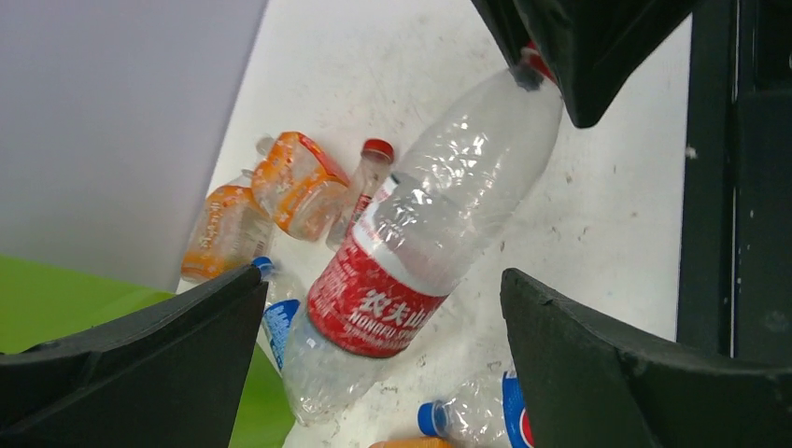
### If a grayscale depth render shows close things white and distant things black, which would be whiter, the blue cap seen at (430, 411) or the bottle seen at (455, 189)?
the bottle

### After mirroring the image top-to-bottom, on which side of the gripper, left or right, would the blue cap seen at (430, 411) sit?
right

